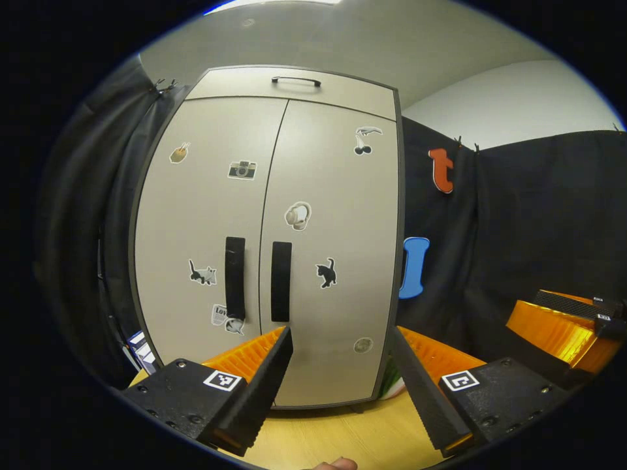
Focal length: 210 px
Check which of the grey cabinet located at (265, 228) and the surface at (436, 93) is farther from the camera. surface at (436, 93)
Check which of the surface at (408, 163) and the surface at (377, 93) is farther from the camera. surface at (408, 163)
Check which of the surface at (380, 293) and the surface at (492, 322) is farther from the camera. surface at (492, 322)
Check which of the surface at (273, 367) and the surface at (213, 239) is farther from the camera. surface at (213, 239)
